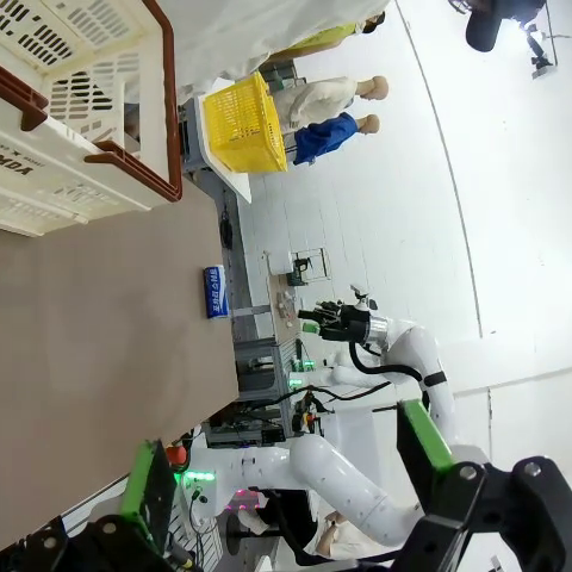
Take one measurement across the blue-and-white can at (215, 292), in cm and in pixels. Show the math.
True span ≈ 13.5 cm
Edges: (213, 265), (218, 317)
Apparent span = √((218 - 213)² + (317 - 265)²) = 52 px
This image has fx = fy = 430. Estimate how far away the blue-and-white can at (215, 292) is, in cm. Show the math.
Depth = focal length · true span / apparent span = 430 · 13.5 / 52 = 111.6 cm
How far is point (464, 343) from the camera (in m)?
4.326
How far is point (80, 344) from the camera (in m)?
0.552
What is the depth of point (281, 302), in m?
3.286
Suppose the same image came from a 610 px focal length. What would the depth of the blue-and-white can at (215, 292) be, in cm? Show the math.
Depth = focal length · true span / apparent span = 610 · 13.5 / 52 = 158.4 cm
